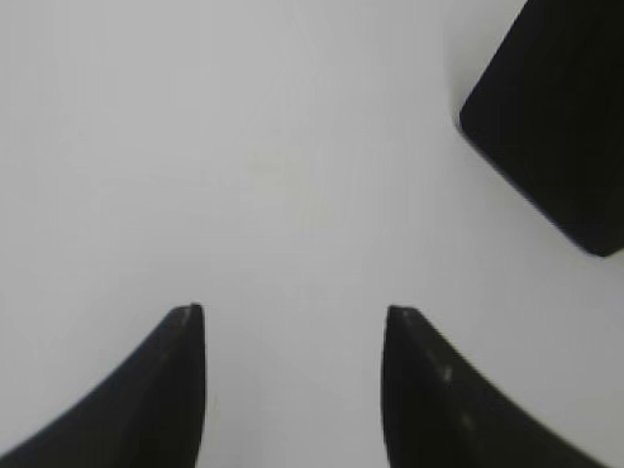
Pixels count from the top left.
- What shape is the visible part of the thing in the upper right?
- It looks like part of a rectangle with rounded corners, set at an angle.
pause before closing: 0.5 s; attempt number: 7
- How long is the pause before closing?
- 0.5 s
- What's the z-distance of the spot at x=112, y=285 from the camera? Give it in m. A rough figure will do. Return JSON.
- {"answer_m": 0.39}
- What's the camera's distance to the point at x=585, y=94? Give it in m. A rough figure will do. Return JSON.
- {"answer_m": 0.40}
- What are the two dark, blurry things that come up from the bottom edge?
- The gripper's fingers
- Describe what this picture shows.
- A plain pale grey surface with two dark gripper fingers at the bottom edge and part of a black object in the upper right corner.
